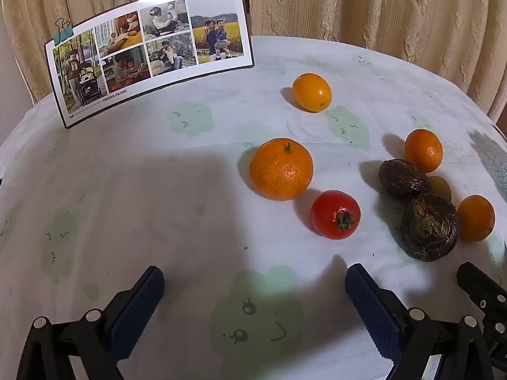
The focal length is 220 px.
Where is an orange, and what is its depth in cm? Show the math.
Position in the image: (281, 165)
Endpoints: (249, 169), (312, 169)
Apparent size = 312 - 249 = 63 px
Physical size ≈ 3.8 cm
Depth = focal length * physical size / apparent size = 220 * 3.8 / 63 = 13.3 cm
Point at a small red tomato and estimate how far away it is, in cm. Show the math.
Position in the image: (336, 214)
Endpoints: (326, 237), (344, 192)
Apparent size = sqrt((344 - 326)^2 + (237 - 192)^2) = 48 px
Physical size ≈ 2.6 cm
Depth = focal length * physical size / apparent size = 220 * 2.6 / 48 = 11.9 cm
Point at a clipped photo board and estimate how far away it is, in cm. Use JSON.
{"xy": [160, 40], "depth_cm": 21.8}
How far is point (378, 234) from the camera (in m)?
0.126
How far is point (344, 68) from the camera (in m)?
0.297
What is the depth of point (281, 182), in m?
0.125
